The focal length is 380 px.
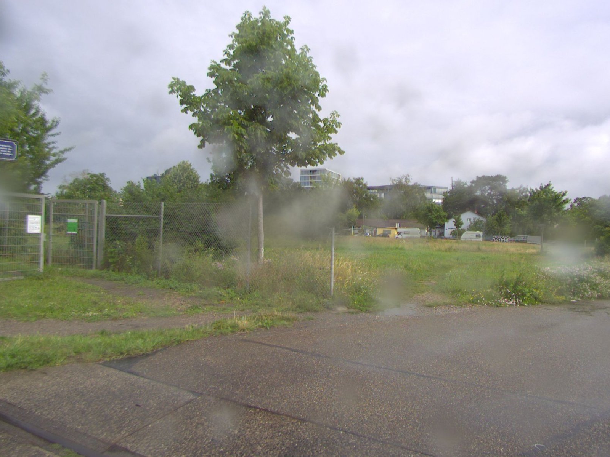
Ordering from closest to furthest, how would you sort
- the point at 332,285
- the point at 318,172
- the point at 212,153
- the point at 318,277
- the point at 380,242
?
the point at 332,285 < the point at 318,277 < the point at 380,242 < the point at 212,153 < the point at 318,172

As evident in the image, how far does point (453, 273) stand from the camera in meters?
11.2

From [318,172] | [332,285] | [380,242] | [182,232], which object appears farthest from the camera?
[318,172]

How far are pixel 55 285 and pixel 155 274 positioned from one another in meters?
2.18

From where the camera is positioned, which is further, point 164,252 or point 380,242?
point 380,242

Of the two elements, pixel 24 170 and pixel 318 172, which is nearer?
pixel 24 170

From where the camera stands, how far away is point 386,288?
30.1 ft

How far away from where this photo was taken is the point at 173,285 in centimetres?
889

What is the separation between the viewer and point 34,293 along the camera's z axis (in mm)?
7137

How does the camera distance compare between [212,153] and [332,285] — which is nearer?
[332,285]

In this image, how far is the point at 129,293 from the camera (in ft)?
25.5

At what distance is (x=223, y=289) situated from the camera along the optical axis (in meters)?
8.18

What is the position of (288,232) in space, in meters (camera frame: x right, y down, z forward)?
(-0.34, 0.08, 7.71)

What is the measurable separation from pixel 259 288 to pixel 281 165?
13.6 ft

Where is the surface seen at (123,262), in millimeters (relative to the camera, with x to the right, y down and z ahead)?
(-5079, 932, 10449)

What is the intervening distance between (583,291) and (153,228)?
12.2m

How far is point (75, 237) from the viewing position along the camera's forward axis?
11.8m

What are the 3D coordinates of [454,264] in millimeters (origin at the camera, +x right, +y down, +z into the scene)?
(5667, 1324, 14342)

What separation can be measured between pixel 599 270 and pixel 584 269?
150cm

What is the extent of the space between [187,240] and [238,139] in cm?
371

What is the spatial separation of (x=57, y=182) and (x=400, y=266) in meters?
12.7

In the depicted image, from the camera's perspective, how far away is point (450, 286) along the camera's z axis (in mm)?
9595

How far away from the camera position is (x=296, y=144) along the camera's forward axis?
36.1ft
